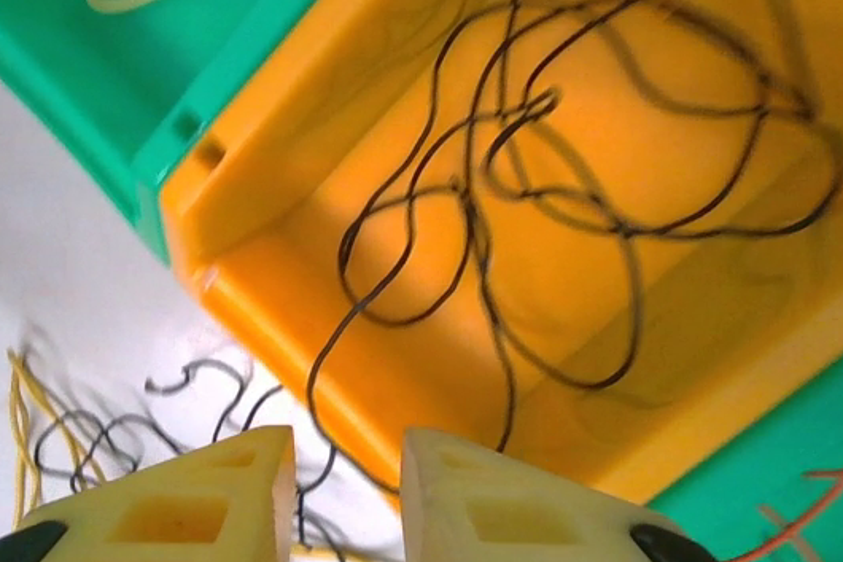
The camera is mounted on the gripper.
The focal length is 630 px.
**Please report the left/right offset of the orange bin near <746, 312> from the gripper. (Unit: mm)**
Right 84 mm

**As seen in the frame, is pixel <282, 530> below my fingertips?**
Yes

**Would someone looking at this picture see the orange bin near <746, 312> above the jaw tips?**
Yes

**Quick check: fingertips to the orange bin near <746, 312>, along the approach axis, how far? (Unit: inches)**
~1.6 in

